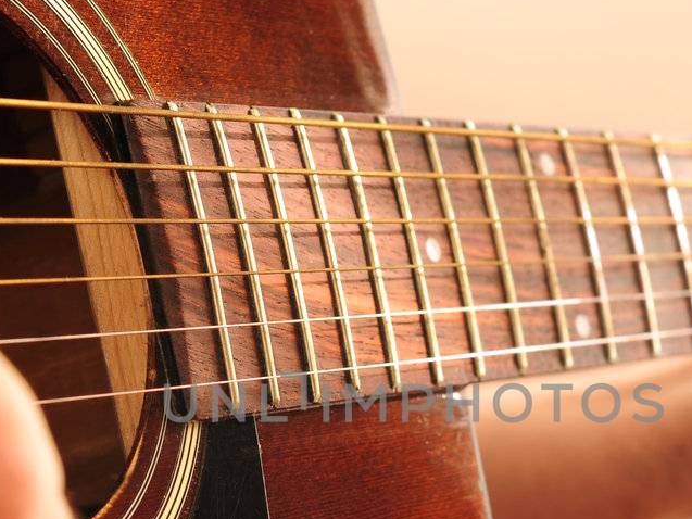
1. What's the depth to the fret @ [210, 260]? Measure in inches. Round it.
Approximately 12 in.
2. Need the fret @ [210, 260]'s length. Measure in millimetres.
59 mm, roughly.
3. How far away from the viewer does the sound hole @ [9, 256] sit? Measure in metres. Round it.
I'd say 0.31 m.
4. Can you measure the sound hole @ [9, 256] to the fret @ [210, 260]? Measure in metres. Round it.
About 0.04 m apart.
